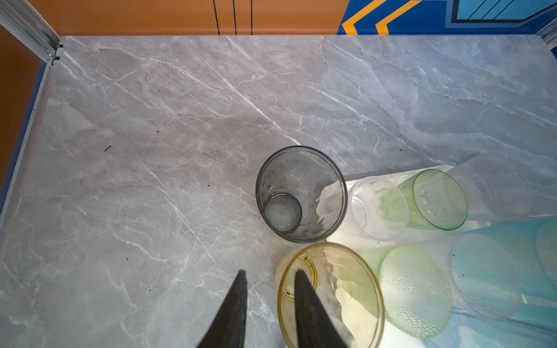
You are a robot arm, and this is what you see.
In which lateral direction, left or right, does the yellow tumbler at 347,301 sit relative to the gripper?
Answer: right
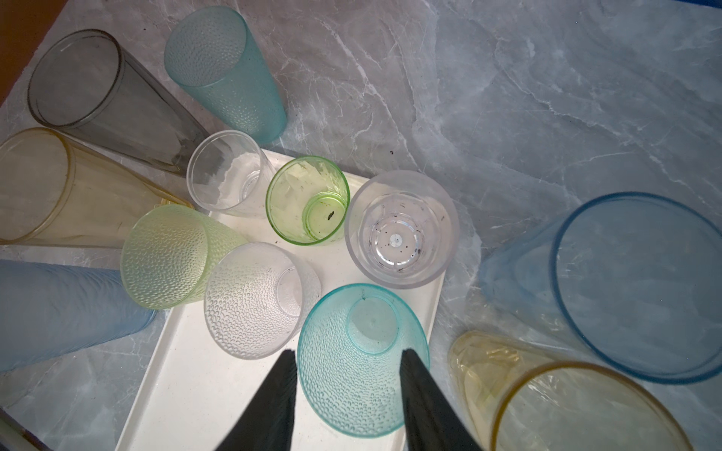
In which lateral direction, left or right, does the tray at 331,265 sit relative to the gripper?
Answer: left
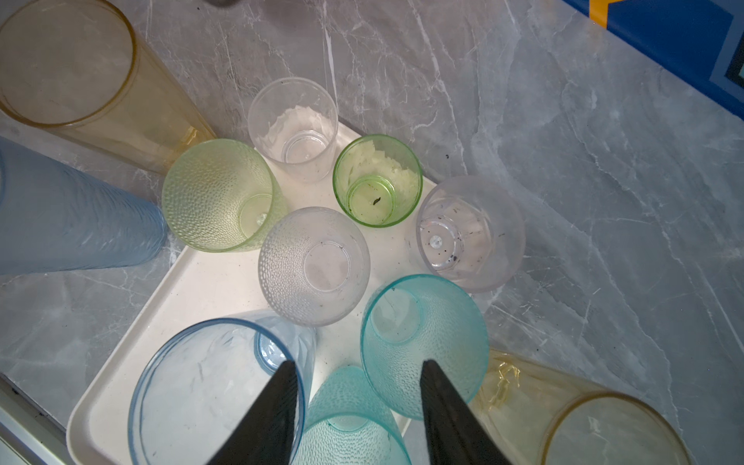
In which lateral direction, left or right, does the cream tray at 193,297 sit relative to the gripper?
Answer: left
